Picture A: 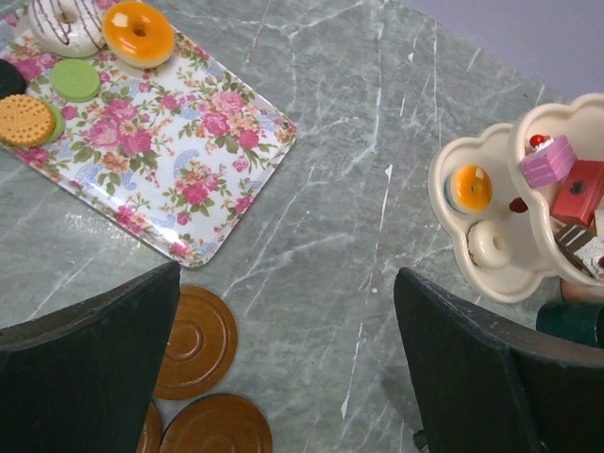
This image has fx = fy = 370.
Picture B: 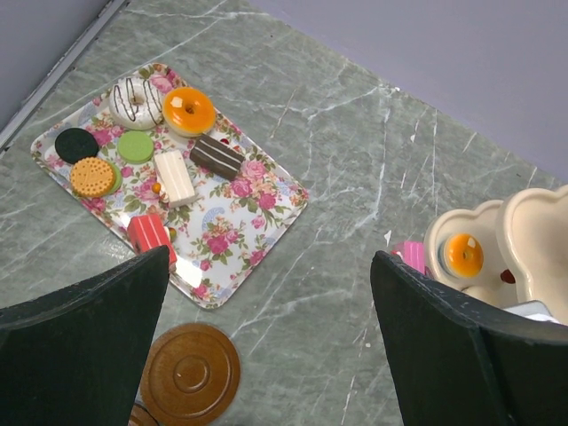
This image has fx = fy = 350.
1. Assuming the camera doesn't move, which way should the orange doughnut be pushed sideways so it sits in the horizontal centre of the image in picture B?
Right
